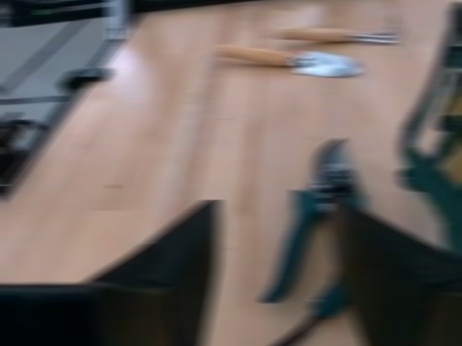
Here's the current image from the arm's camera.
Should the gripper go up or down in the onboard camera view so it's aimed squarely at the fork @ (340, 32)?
Go up to aim at the fork @ (340, 32).
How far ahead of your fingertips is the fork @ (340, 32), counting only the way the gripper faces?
Roughly 0.383 m ahead of the tips.
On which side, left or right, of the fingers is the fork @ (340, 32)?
The answer is right.
